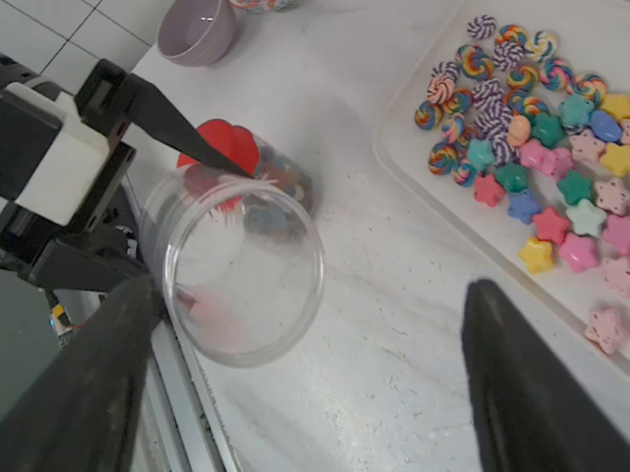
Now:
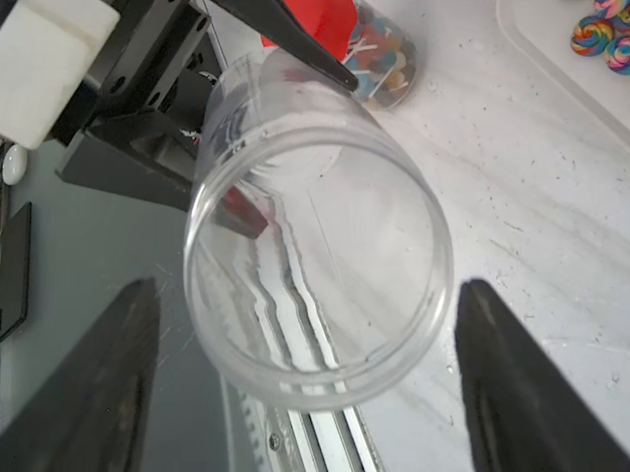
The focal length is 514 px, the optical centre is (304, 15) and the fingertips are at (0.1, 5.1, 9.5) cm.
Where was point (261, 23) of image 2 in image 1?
[189, 148]
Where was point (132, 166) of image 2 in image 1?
[94, 263]
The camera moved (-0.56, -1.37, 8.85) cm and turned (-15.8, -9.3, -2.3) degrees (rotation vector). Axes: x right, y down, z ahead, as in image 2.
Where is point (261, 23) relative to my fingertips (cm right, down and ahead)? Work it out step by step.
Same point in image 1: (189, 148)
Lens distortion: small, but non-square pixels can throw off triangulation
Depth ≈ 19.4 cm
Right of the camera = (x - centre x) * depth / focal length = (261 - 304) * 19.4 / 514 = -1.6 cm
Down from the camera = (y - centre y) * depth / focal length = (23 - 15) * 19.4 / 514 = 0.3 cm
Offset = (right, down, depth) - fingertips = (-1.6, 0.3, 19.4) - (0.1, 5.1, 9.5) = (-1.7, -4.8, 9.9) cm
Between the fingers? no
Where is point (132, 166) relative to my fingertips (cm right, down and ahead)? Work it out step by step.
Same point in image 1: (94, 263)
Lens distortion: small, but non-square pixels can throw off triangulation
Depth ≈ 19.1 cm
Right of the camera ≈ -6.4 cm
Down from the camera ≈ 5.2 cm
Offset = (right, down, depth) - fingertips = (-6.4, 5.2, 19.1) - (0.1, 5.1, 9.5) = (-6.5, 0.1, 9.6) cm
Between the fingers? no
